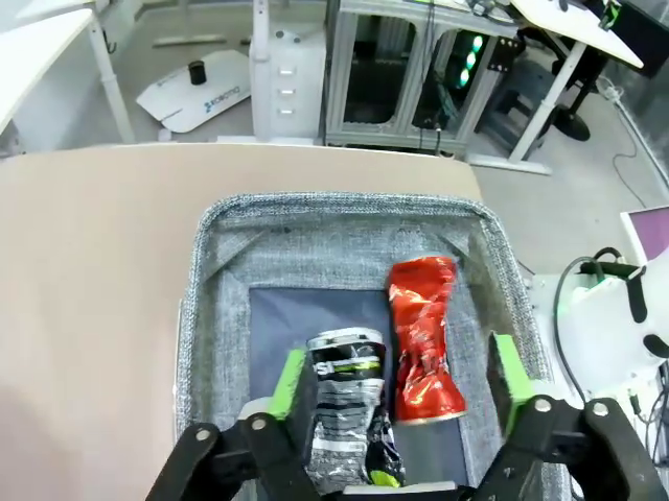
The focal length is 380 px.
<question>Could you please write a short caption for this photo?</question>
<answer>A robot gripper reaches over a grey fabric basket holding two crumpled cans in a workspace.</answer>
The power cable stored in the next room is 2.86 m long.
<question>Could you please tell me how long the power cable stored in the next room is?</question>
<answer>The power cable stored in the next room is 2.86 m long.</answer>
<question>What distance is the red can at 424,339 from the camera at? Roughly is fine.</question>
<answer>25 cm</answer>
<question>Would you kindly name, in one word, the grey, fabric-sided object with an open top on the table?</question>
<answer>Basket</answer>
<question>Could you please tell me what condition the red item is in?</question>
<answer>Crushed and dented</answer>
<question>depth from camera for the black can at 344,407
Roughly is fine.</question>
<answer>22 cm</answer>
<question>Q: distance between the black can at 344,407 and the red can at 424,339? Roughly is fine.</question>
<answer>7 cm</answer>
